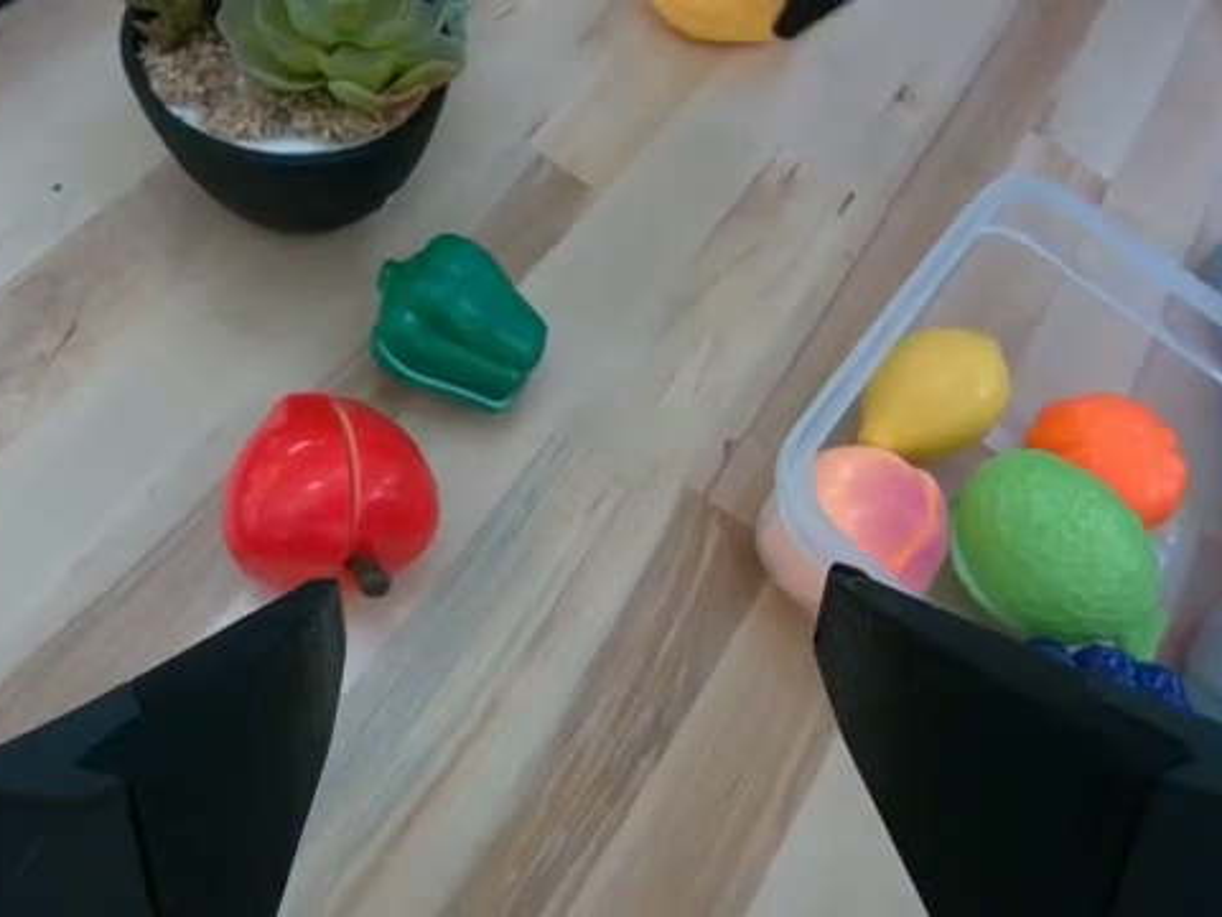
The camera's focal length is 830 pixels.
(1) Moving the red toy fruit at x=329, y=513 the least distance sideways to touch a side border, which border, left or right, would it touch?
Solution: Left
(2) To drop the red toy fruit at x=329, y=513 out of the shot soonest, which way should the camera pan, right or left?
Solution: Right
